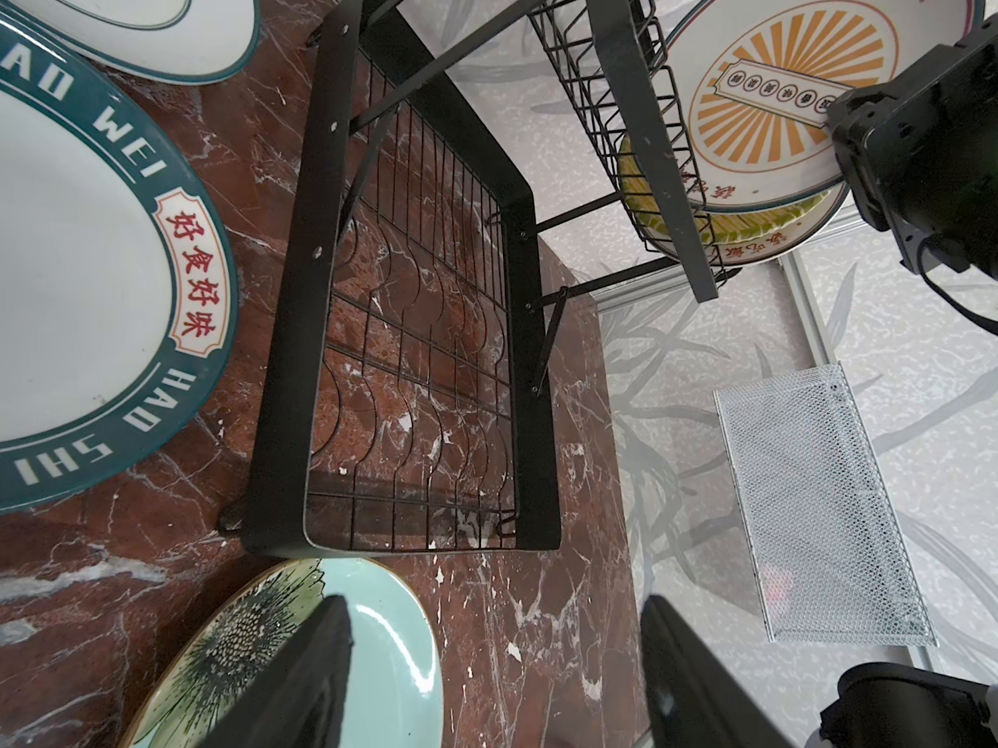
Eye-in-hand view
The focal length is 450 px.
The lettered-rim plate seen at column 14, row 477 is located 197 millimetres from the end effector's fingertips.
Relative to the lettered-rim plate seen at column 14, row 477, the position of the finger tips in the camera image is lower.
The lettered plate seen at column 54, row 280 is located 241 millimetres from the end effector's fingertips.
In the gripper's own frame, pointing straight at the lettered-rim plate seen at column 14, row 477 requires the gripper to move down.
